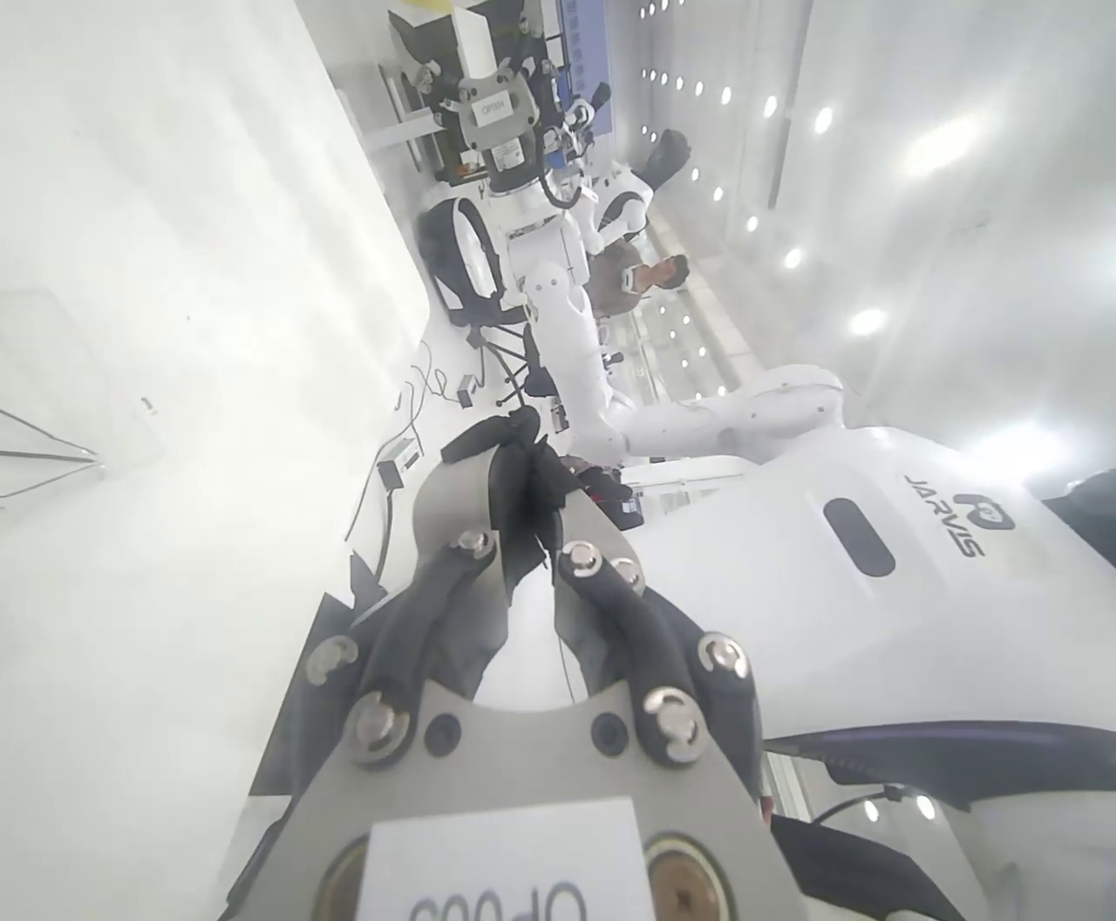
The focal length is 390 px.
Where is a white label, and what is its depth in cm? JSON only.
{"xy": [568, 862], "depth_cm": 4.7}
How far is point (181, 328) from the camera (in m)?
0.288
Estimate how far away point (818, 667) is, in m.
0.289
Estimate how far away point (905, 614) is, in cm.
27.2
